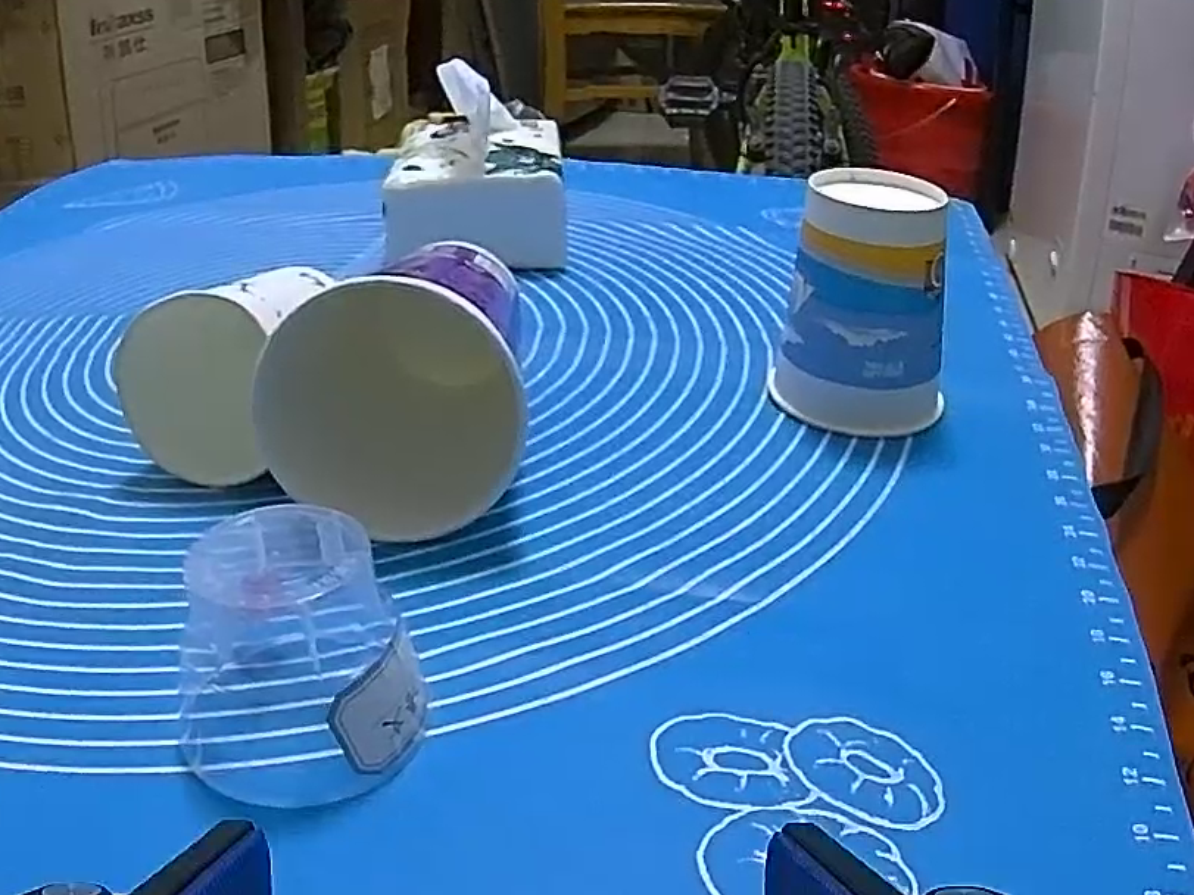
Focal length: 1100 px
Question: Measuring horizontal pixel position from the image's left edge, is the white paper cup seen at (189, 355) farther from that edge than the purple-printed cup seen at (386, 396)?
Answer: No

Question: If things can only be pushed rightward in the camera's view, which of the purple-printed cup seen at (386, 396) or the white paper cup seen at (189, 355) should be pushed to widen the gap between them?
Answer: The purple-printed cup

